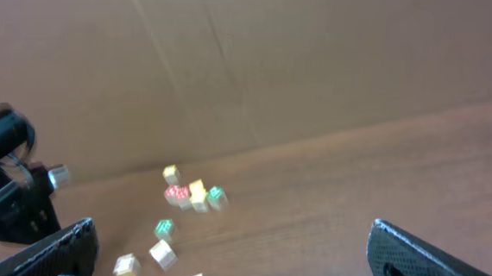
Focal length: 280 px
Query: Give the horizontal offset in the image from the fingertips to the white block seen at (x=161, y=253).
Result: Around 5 inches to the left.
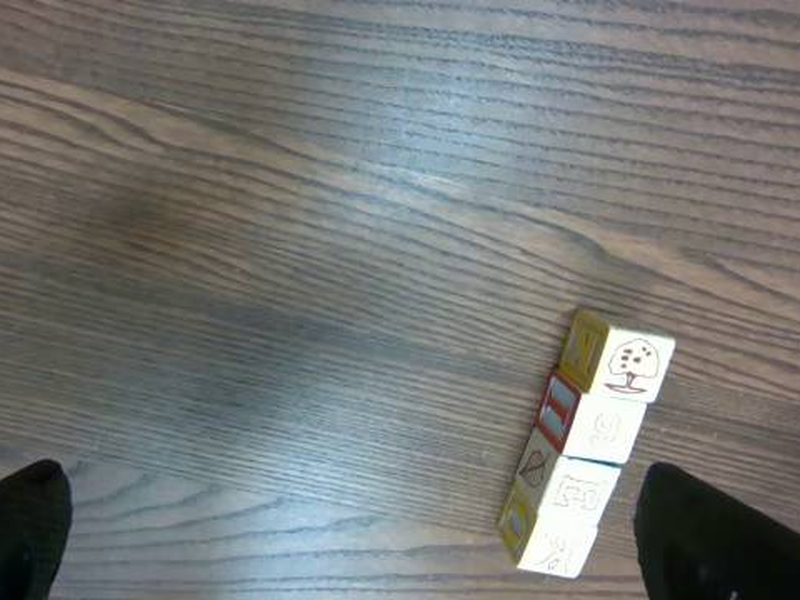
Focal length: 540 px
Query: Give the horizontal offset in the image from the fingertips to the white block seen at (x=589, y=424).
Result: Around 4 inches to the right.
